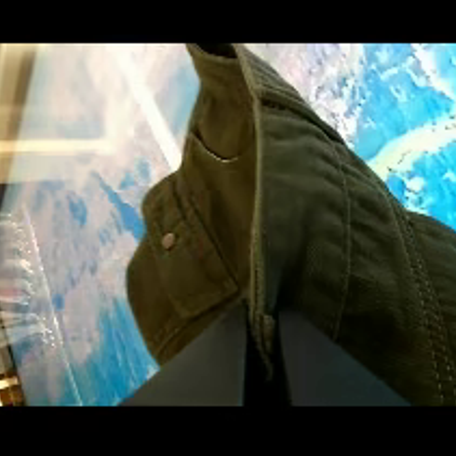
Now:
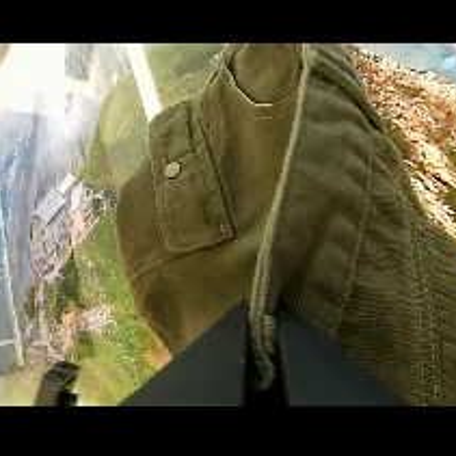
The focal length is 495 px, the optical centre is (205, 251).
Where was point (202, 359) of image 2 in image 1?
on the gripper
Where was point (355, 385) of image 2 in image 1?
on the gripper
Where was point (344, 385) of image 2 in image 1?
on the gripper
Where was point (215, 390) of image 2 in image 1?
on the gripper
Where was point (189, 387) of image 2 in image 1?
on the gripper
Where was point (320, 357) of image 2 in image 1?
on the gripper
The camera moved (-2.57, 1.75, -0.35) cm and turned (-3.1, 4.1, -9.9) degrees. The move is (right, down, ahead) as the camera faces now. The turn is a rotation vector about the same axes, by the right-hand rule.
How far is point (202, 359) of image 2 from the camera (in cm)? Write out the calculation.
In image 1: it moves with the camera, so can't triangulate
Depth by eye ≈ 12.0 cm
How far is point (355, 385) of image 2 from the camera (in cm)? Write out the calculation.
In image 1: it moves with the camera, so can't triangulate
Depth by eye ≈ 10.6 cm
